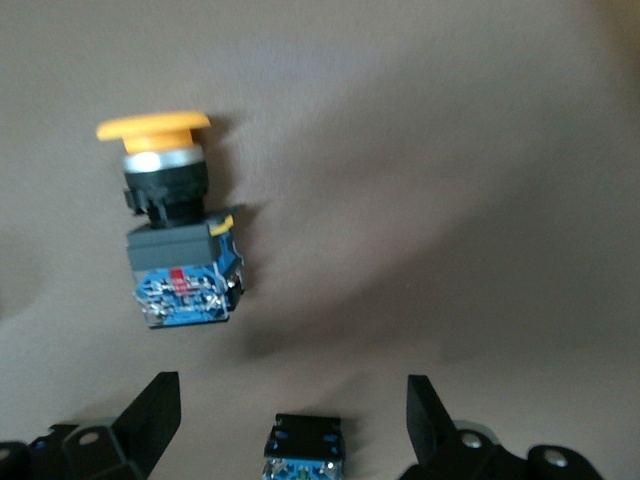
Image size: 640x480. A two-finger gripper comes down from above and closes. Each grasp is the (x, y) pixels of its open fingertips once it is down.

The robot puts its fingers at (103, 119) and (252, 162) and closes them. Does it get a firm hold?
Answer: Yes

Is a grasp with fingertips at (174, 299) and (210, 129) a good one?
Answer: No

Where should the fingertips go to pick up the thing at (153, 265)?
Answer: [[124, 223], [261, 215]]

